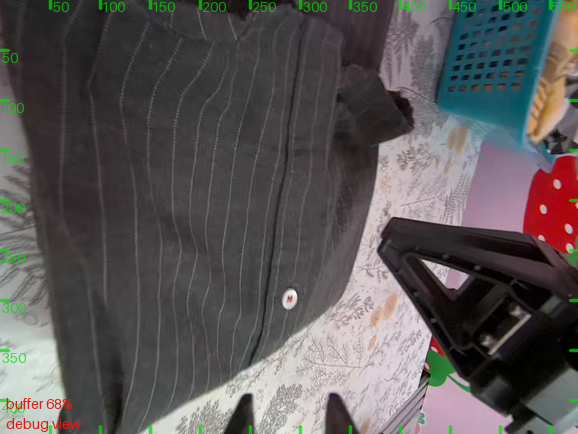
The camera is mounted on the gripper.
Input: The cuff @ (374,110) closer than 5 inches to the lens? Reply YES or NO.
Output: NO
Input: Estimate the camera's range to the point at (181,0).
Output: 5.1 inches
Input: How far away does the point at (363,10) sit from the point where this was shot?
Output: 9.1 inches
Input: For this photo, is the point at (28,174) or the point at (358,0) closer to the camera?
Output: the point at (28,174)
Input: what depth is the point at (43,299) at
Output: 5.8 inches
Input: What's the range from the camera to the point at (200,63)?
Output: 5.4 inches
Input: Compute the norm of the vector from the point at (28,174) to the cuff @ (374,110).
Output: 7.6 inches
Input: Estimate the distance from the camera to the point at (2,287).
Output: 5.3 inches
